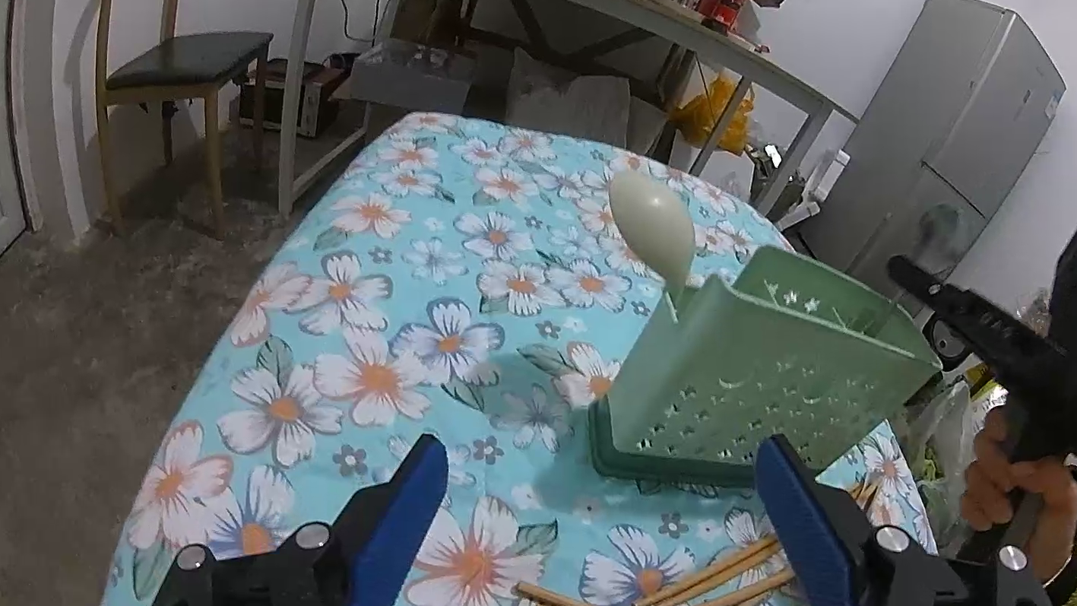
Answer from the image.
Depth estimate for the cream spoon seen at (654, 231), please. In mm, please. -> approximately 215 mm
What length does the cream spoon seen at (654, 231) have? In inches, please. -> approximately 2 in
